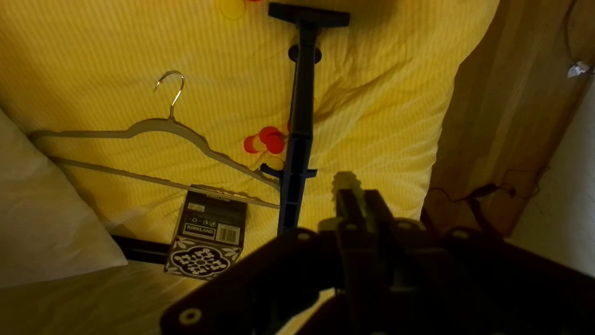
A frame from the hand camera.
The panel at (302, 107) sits 265 mm from the camera.
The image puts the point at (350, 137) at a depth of 525 mm.
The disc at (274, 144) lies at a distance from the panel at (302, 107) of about 282 mm.
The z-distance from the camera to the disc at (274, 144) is 544 mm.
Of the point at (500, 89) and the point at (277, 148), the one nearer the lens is the point at (277, 148).
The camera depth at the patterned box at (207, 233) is 570 mm.
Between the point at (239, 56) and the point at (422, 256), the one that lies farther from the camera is the point at (239, 56).
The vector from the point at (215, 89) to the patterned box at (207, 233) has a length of 240 mm.
